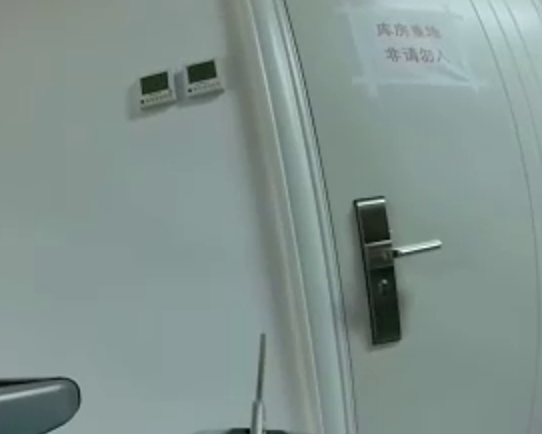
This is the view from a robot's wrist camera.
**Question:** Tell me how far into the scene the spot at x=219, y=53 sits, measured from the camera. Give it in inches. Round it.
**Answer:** 27 inches

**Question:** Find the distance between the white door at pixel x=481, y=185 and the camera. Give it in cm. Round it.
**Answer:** 68 centimetres

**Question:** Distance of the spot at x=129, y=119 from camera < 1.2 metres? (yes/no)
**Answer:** yes

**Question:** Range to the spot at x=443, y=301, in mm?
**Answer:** 642 millimetres

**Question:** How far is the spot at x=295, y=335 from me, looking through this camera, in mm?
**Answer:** 615 millimetres

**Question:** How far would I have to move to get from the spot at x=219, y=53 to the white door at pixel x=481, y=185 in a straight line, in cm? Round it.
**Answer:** 70 centimetres

